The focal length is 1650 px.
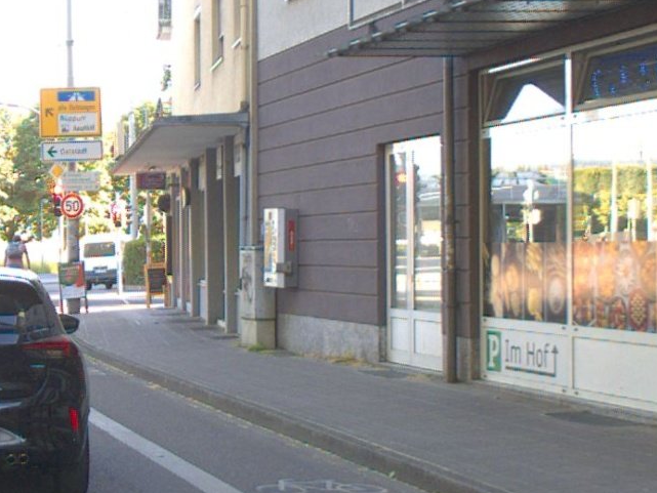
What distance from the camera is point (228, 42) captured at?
27.8 metres

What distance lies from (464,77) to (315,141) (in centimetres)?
508

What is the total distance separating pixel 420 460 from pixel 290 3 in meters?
12.1

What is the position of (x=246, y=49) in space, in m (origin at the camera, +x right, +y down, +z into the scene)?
(-1.22, -2.80, 24.73)

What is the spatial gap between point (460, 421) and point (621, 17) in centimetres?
341

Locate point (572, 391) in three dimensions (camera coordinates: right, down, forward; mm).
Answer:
(2146, 1228, 15033)

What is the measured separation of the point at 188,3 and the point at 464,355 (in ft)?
65.5

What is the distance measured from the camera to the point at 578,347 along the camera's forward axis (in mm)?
14942

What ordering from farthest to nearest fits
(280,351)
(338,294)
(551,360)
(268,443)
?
(280,351), (338,294), (551,360), (268,443)

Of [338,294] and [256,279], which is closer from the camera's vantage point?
[338,294]

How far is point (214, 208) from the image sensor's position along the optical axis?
31137 mm

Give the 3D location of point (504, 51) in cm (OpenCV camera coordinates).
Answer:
(166, -177, 1608)

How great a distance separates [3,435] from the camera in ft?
31.6

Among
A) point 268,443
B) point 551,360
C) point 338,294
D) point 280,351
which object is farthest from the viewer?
point 280,351

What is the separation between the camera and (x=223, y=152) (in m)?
28.1

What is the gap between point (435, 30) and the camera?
14.7 meters

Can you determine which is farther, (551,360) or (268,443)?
(551,360)

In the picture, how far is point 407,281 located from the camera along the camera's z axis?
1897cm

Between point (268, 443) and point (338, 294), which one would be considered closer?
point (268, 443)

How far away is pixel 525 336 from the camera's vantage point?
16012 mm

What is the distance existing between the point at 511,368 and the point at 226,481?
5334 millimetres

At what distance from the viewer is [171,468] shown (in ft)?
40.1

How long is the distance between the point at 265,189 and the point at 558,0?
37.1ft
